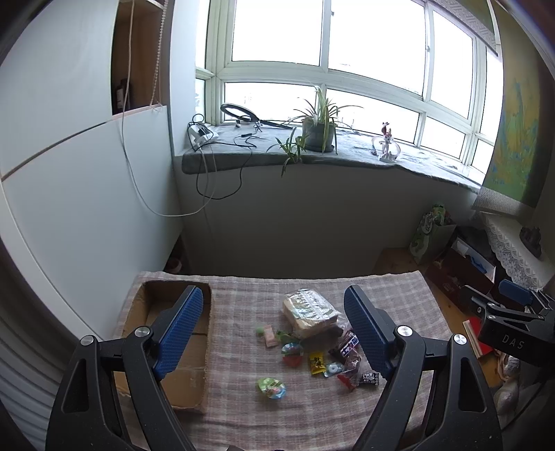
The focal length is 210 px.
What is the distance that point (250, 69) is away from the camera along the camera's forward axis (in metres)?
1.076

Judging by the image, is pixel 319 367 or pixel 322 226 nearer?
pixel 319 367

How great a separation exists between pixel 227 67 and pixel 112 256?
51.09 inches

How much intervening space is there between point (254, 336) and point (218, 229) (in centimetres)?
56.3

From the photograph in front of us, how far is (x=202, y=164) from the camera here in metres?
0.713

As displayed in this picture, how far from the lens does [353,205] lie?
0.827 meters

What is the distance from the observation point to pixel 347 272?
1063 mm

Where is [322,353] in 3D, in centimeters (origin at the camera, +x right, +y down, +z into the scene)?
(9.3, 23.5, 35.2)

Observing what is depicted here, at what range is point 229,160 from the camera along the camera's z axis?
71.4cm

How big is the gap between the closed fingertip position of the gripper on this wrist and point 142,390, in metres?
0.097

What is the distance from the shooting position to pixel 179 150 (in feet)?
2.393

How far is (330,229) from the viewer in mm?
893

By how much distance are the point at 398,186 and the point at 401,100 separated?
0.978 metres

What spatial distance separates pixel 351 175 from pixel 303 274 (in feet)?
1.769

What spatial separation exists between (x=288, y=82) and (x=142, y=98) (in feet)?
3.197

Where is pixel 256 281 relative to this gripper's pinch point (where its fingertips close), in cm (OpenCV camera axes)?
(-4.0, 9.0, 37.5)

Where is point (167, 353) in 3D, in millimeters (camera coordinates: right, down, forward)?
(-45, 53, 72)

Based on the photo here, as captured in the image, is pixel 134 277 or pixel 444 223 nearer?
pixel 134 277

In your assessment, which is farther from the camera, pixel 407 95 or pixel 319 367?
pixel 407 95

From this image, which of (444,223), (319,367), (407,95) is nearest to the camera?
(319,367)

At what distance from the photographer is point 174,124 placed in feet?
2.131

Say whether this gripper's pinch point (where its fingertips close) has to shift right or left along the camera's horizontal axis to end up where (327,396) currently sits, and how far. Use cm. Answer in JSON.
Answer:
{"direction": "right", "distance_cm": 9.5}

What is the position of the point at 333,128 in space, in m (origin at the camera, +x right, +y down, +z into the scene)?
(0.234, -0.399, 0.744)

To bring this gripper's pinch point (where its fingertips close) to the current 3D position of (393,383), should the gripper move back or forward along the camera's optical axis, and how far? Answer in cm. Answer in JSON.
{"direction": "back", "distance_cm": 8.3}

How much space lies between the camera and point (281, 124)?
1198mm

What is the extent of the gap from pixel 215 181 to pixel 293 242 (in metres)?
0.414

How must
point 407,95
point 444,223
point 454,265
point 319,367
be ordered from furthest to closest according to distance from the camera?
point 407,95, point 444,223, point 454,265, point 319,367
